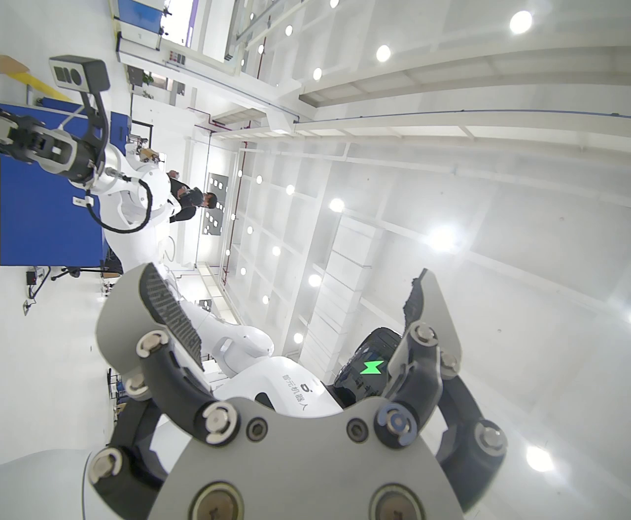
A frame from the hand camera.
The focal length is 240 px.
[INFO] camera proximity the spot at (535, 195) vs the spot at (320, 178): The spot at (535, 195).
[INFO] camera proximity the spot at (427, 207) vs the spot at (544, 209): The spot at (544, 209).
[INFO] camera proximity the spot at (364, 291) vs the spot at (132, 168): The spot at (132, 168).
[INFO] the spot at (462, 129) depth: 3.7 meters.
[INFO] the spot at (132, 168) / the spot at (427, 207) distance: 4.9 meters.
